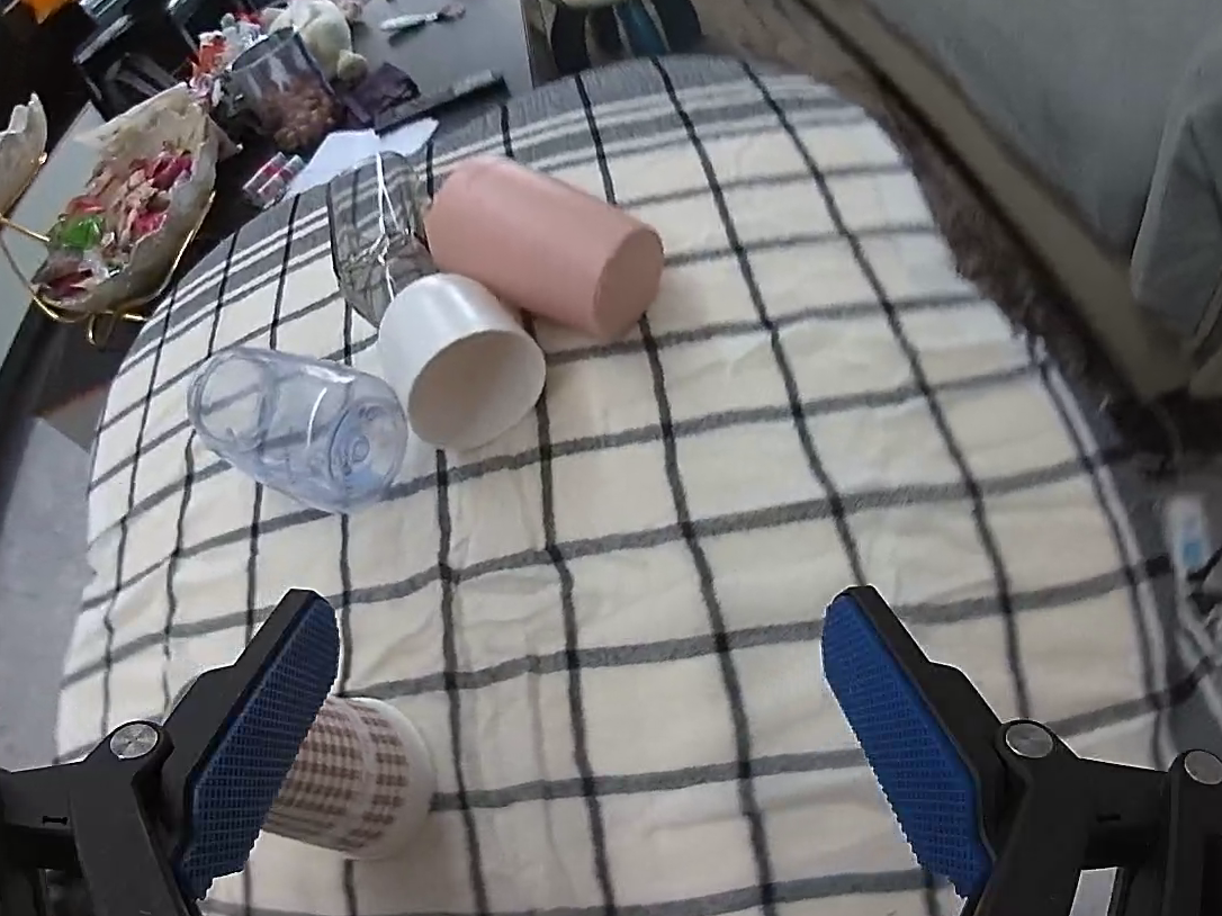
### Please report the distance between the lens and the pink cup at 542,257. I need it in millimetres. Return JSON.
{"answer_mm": 315}

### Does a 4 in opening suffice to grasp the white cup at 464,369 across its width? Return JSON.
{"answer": true}

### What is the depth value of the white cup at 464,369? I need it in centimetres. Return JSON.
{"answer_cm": 29.9}

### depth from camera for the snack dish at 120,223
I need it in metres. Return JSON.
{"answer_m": 0.637}

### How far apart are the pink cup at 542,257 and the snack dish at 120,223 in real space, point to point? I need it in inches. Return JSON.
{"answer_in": 24.1}

